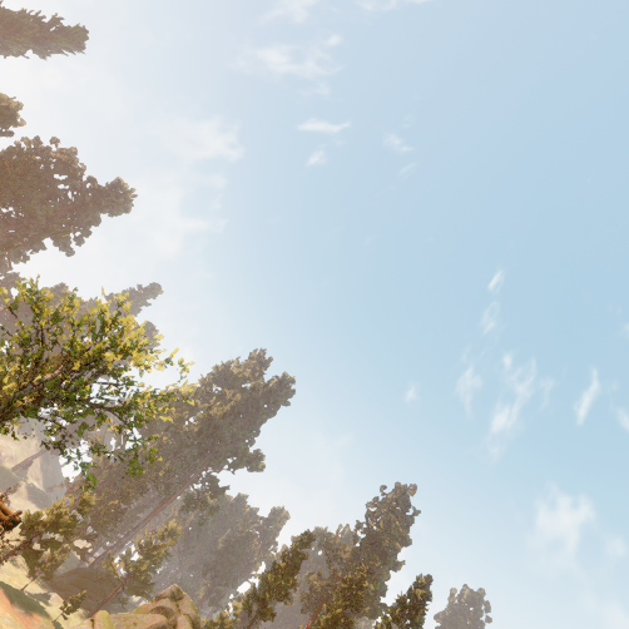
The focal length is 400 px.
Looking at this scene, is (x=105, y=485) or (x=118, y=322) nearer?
(x=118, y=322)

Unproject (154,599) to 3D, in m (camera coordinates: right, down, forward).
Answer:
(-18.45, 32.73, 45.60)

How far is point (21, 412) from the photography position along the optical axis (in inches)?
844

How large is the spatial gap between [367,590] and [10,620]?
167 ft

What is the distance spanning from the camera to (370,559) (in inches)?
2578

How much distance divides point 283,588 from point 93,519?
3764 centimetres

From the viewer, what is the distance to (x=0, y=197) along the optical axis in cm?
6761

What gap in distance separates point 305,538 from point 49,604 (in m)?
33.2

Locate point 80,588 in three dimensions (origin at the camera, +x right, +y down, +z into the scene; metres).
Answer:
(-37.48, 43.75, 63.26)

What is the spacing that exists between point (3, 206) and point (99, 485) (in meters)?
52.1

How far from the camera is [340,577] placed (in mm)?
66382

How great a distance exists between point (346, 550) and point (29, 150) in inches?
3526

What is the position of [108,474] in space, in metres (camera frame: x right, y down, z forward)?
(-38.11, 29.42, 73.04)

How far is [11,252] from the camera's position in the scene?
76988 millimetres

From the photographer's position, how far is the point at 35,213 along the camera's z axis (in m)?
78.3

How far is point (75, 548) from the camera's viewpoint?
63.9 metres

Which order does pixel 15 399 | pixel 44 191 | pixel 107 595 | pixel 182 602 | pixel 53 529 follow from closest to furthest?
pixel 15 399
pixel 53 529
pixel 182 602
pixel 107 595
pixel 44 191

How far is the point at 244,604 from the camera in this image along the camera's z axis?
160ft

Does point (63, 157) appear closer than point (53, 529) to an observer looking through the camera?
No

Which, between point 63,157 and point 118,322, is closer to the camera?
point 118,322

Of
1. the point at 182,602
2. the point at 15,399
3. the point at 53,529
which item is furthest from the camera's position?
the point at 182,602

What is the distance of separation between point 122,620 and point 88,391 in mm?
33009

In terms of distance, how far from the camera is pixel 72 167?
247 feet
